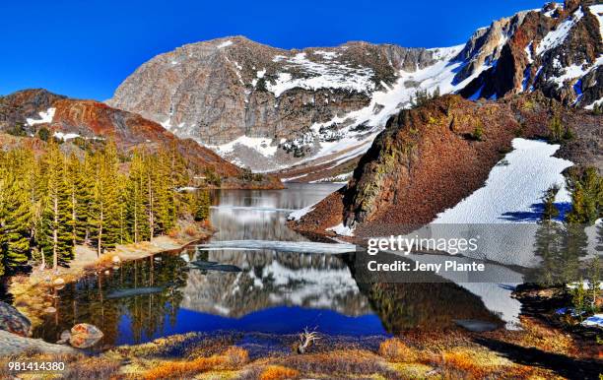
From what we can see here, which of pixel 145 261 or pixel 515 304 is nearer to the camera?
pixel 515 304

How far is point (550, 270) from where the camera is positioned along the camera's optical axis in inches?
1487

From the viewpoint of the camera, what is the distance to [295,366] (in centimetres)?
2216

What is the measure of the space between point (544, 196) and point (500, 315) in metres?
27.4

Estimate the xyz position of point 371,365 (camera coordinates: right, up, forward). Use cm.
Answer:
(375, -935, 2247)

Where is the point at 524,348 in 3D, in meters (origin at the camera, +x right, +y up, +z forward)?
(13.30, -9.48, 25.17)

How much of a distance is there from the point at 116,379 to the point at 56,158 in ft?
104

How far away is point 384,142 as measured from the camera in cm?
7569

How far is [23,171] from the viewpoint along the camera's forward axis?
66375mm

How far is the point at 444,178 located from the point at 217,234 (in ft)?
128

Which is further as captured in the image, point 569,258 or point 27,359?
point 569,258

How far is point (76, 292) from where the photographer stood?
121 feet

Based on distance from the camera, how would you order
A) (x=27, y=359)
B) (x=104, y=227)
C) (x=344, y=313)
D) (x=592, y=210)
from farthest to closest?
(x=104, y=227)
(x=592, y=210)
(x=344, y=313)
(x=27, y=359)

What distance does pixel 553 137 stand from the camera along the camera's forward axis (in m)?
65.4

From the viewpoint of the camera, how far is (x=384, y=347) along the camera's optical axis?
2528 centimetres

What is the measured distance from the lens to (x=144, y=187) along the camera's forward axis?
6169 centimetres

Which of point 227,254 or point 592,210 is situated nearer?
point 592,210

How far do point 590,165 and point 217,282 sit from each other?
48.8m

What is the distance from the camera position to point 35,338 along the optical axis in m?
26.4

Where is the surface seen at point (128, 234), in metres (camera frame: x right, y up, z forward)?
(-23.34, -6.05, 57.03)

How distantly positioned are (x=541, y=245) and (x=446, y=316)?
15788mm

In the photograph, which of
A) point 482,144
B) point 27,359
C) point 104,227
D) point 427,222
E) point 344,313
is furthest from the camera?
point 482,144

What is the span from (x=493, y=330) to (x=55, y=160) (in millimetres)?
43243
